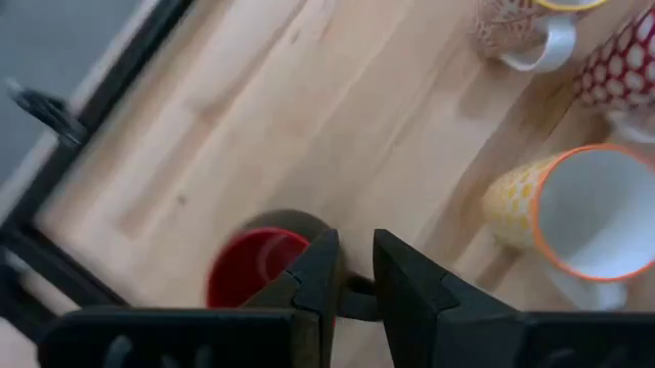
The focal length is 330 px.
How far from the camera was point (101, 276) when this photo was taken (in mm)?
331

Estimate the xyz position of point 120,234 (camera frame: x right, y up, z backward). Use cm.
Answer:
(-21.1, -4.8, -33.1)

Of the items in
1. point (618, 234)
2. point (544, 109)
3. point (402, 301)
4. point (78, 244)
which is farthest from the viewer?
point (78, 244)

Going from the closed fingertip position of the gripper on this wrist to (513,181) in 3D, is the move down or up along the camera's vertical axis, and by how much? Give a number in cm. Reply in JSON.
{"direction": "up", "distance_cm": 2.4}

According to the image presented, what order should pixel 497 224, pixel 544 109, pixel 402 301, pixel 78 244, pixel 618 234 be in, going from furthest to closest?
pixel 78 244 > pixel 544 109 > pixel 497 224 > pixel 618 234 > pixel 402 301

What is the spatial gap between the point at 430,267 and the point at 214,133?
0.296 metres

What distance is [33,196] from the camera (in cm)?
32.8

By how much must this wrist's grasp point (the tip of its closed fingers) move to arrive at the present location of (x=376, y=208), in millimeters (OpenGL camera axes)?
(34, -1, -208)

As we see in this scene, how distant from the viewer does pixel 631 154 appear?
0.204 metres

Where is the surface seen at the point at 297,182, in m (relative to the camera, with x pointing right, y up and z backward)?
(-0.032, 0.005, -0.323)

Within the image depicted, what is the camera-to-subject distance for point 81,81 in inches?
13.08

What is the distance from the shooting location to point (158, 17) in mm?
326

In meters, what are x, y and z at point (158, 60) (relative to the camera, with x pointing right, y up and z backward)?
(-0.175, 0.129, -0.335)

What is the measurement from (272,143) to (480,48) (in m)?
0.216

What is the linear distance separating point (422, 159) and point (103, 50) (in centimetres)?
33.8

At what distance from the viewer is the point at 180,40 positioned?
0.334 metres

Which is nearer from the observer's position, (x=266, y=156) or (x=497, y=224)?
(x=497, y=224)

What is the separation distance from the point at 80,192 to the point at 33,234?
6.2 centimetres

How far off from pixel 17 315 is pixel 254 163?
27.0 centimetres

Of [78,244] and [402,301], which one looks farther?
[78,244]

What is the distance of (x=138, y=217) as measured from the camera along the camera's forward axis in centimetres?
33.1

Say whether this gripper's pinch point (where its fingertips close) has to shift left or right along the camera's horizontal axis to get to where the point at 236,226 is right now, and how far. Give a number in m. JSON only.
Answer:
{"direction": "left", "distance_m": 0.101}

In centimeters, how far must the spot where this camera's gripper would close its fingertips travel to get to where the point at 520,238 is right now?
18.8

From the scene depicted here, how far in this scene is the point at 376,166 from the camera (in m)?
0.319

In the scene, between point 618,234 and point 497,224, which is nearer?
point 618,234

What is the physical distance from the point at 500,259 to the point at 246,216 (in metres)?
0.246

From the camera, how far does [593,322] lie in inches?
1.43
